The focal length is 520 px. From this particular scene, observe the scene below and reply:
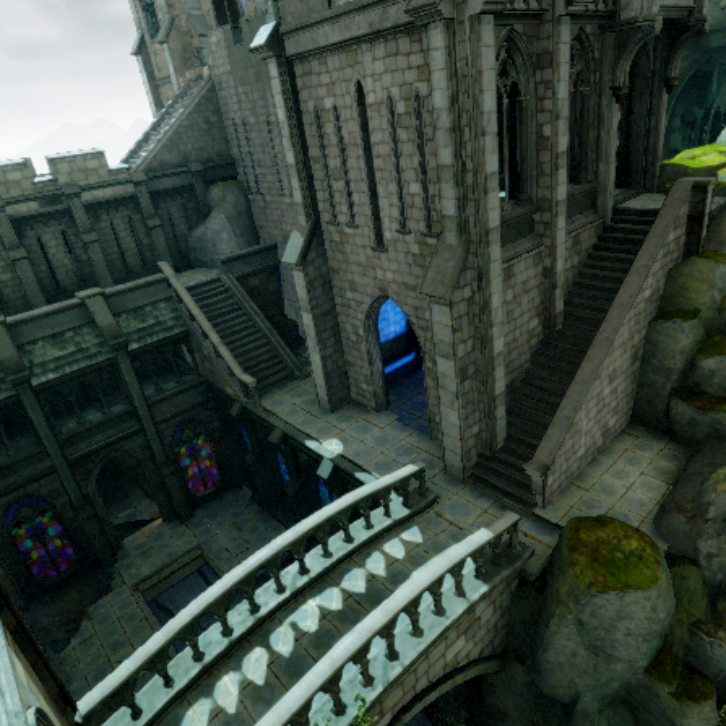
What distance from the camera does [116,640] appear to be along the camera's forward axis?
20.2 metres

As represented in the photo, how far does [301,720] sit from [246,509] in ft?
56.7

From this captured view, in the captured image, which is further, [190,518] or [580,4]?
[190,518]

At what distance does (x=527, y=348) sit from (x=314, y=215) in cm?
821

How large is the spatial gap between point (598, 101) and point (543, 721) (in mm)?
17549

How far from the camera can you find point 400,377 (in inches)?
860

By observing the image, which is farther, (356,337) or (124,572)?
(124,572)

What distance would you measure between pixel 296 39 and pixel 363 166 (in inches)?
160

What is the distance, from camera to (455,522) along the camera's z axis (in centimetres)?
1418

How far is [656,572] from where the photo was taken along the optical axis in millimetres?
11035

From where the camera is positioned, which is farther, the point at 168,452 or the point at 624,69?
the point at 168,452

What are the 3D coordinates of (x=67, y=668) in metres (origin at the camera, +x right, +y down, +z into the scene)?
(-10.45, 10.84, 19.52)

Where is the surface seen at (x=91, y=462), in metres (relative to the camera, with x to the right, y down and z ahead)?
(-11.26, 4.10, 22.60)

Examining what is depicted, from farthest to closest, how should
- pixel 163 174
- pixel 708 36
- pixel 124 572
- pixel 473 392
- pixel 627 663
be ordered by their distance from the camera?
pixel 708 36 > pixel 163 174 > pixel 124 572 > pixel 473 392 > pixel 627 663

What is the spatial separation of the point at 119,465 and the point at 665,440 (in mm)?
26822

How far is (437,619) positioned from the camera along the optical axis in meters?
10.9

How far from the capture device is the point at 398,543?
13.5 metres

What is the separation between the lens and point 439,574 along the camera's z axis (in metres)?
10.5

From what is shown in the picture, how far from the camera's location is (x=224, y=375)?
2254 centimetres

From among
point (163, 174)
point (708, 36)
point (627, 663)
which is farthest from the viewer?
point (708, 36)

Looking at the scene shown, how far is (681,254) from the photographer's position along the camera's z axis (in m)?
16.0

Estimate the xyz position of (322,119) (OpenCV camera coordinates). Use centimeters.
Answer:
(-118, -737, 1558)

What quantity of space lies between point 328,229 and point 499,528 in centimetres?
1095
